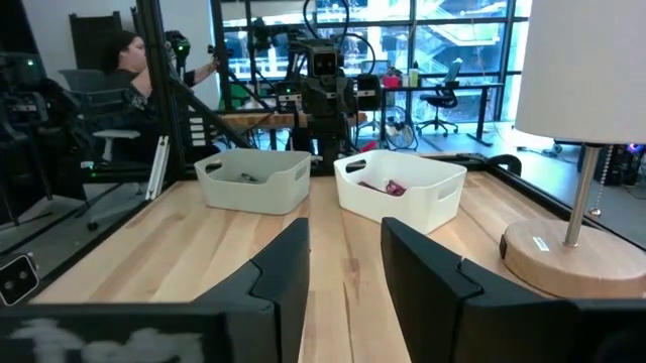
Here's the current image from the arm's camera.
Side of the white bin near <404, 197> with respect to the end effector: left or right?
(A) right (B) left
(A) right
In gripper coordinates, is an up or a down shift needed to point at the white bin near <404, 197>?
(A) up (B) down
(B) down
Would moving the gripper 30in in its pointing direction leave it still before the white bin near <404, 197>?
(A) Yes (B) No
(B) No
